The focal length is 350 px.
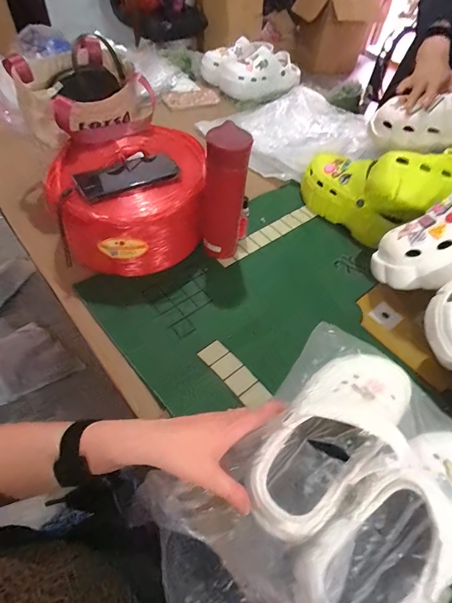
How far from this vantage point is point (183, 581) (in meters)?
0.355

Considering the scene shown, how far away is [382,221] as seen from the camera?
2.228ft

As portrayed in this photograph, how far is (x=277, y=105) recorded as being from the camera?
3.168ft

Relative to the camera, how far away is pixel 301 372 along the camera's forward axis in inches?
17.12

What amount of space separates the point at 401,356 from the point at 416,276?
0.127m

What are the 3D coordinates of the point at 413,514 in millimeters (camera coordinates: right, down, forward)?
(162, 184, 296)

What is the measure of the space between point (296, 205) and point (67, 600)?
28.77 inches

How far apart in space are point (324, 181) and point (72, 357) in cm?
102.8

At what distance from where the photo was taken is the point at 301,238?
2.341 feet

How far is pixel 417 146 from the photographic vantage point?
0.622m

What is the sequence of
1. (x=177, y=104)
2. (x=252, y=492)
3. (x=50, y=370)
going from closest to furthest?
(x=252, y=492)
(x=177, y=104)
(x=50, y=370)

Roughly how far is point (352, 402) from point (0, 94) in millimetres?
1086

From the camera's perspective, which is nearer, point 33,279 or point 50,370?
point 50,370

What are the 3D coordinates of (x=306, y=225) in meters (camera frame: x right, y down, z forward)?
(0.172, -0.162, 0.745)

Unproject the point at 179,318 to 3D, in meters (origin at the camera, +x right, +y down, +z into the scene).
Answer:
(-0.074, 0.028, 0.562)

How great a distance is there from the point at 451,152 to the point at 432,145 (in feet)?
0.152

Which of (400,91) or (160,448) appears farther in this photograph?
(400,91)

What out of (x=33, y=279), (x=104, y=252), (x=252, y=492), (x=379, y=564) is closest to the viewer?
(x=379, y=564)

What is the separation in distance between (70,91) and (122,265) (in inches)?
13.94

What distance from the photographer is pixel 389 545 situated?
29.5cm

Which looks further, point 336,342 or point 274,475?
point 336,342

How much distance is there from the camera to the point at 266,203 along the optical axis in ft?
2.547

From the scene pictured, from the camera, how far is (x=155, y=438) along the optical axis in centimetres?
35.1
